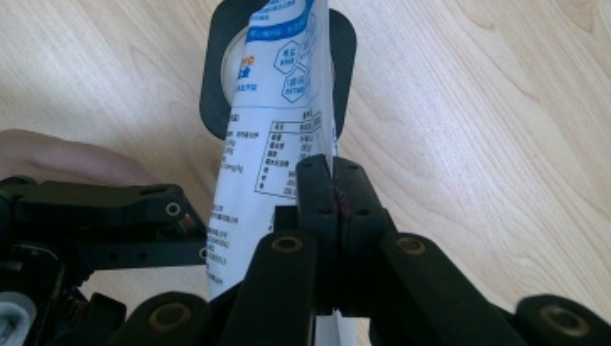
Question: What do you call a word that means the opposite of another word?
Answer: An antonym

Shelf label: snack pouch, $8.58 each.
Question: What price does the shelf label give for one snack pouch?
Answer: $8.58 each

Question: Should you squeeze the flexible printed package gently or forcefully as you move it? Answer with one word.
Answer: Gently

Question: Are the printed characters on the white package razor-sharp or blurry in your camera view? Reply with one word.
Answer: Blurry

Question: Check which of point (221, 345) and the spot located at (218, 73) is farther from the camera.
Answer: spot located at (218, 73)

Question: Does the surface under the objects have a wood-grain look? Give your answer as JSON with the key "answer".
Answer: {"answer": "yes"}

